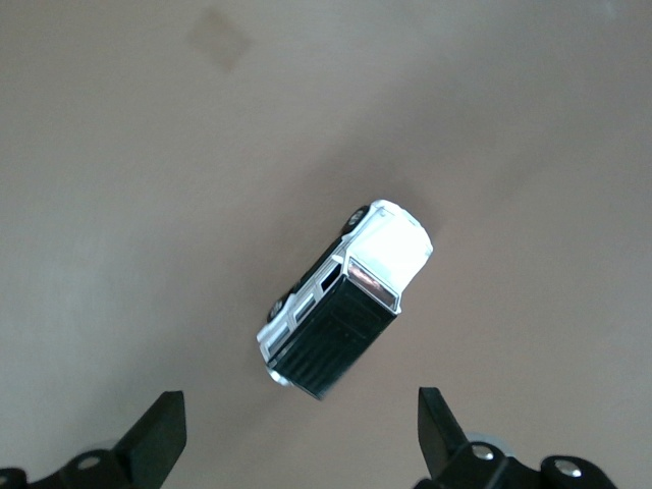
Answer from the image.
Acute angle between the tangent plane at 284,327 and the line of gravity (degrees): 7
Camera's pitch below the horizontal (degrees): 73
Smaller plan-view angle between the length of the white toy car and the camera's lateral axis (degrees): 49
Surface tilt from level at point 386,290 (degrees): 58
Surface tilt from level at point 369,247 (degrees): 11
